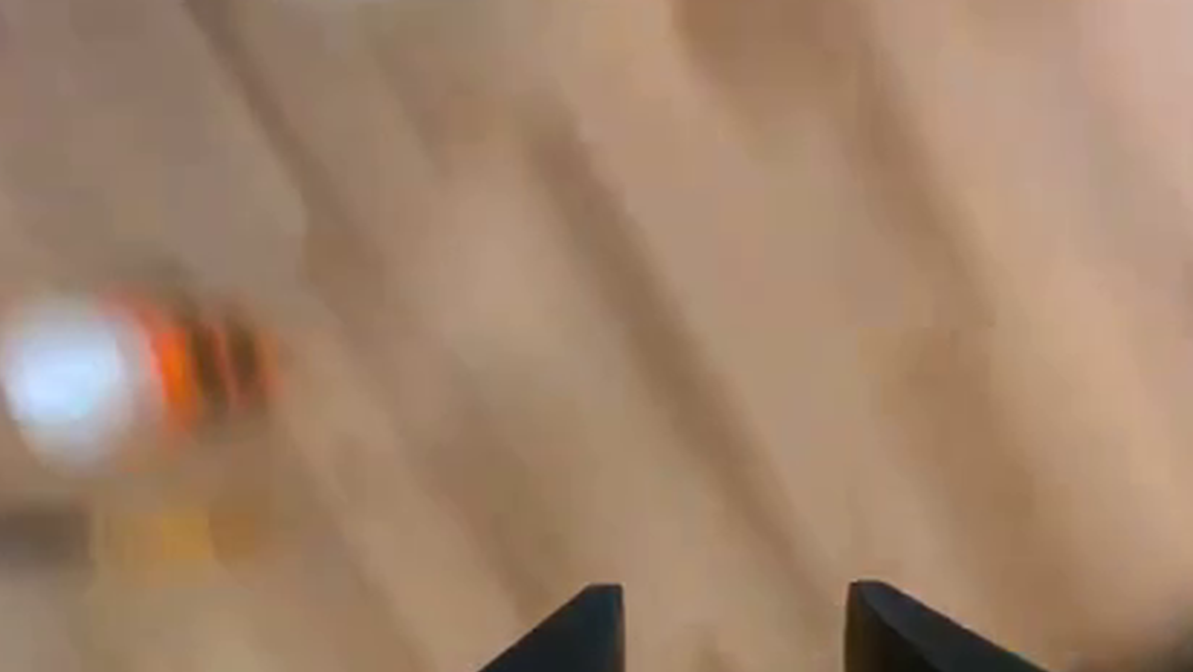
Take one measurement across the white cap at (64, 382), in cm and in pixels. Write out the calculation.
Actual span ≈ 3.0 cm
Endpoints: (8, 401), (142, 356)
Span in pixels = √((142 − 8)² + (401 − 356)²) = 141 px
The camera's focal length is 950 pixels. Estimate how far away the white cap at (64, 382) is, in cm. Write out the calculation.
Depth = focal length × actual span ÷ span in pixels = 950 × 3.0 ÷ 141 = 20.2 cm
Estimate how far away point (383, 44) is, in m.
0.301
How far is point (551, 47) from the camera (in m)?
0.305
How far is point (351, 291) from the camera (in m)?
0.308
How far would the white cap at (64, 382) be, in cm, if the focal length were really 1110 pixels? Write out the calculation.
Depth = focal length × actual span ÷ span in pixels = 1110 × 3.0 ÷ 141 = 23.6 cm
